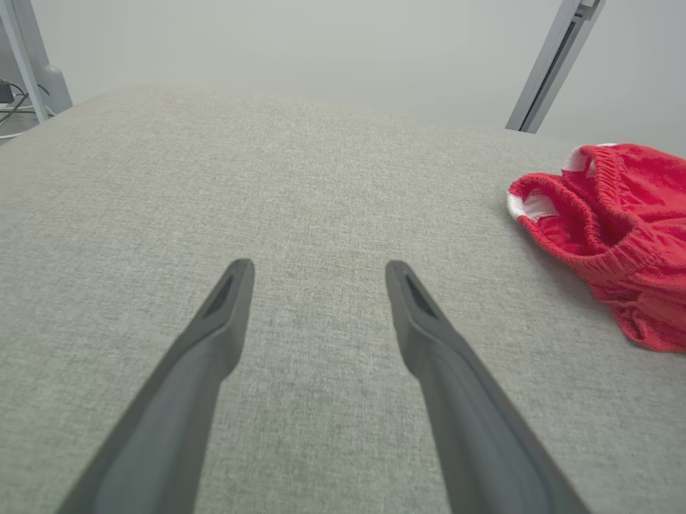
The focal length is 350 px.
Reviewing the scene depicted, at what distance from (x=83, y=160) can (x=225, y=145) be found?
0.340 ft

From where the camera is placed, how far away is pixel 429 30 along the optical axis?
1.974ft

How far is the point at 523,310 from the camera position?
0.622 ft

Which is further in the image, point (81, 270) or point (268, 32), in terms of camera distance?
point (268, 32)

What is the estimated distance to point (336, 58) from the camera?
0.648m

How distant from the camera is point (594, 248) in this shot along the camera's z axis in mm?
193

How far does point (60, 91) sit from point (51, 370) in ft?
3.057

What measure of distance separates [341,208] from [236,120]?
162mm

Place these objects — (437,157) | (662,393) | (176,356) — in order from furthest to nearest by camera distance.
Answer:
1. (437,157)
2. (662,393)
3. (176,356)

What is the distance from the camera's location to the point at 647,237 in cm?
16.7

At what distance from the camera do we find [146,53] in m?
0.682

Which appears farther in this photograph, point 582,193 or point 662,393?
point 582,193

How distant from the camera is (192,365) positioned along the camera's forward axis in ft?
0.228

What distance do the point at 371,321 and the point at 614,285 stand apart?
126 millimetres

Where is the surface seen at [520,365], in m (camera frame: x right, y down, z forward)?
(0.083, 0.051, 0.167)

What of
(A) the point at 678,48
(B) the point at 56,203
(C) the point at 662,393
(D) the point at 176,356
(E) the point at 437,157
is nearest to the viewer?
(D) the point at 176,356

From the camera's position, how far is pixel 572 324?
0.187 m

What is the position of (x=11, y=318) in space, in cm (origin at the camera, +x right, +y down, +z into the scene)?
(-15.1, 2.8, 15.1)

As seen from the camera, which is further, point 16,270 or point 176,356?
point 16,270

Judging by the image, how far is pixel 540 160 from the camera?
0.333m

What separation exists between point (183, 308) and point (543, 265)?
0.675 feet

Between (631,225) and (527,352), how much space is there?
0.278 ft

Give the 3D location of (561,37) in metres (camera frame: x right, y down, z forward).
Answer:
(0.377, -0.379, 0.591)
